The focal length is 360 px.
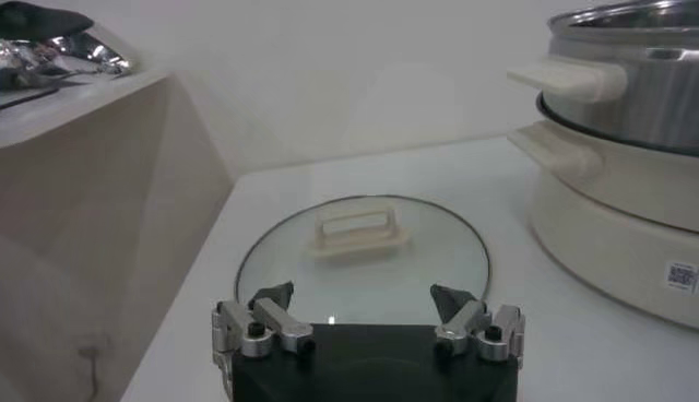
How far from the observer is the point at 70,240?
73.1cm

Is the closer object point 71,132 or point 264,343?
point 264,343

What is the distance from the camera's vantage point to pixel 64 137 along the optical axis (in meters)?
0.623

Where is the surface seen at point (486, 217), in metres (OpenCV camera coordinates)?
(0.169, 0.019, 0.448)

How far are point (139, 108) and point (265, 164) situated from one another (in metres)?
0.231

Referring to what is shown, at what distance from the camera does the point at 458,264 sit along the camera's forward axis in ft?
1.251

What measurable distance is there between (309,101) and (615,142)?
0.469 meters

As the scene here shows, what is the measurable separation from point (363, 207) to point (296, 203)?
175mm

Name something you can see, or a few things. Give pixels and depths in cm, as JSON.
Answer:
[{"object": "cover", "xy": [364, 257], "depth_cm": 41.1}]

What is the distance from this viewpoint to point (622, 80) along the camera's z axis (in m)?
0.235

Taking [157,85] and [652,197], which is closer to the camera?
[652,197]

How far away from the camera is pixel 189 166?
2.192ft

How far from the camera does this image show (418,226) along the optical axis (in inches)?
17.63

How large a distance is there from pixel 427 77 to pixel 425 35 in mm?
65

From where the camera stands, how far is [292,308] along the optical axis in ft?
1.170

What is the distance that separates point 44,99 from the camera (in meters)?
0.388

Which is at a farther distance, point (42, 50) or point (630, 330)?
point (42, 50)

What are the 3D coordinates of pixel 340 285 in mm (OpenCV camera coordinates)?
(-12, 87, 379)
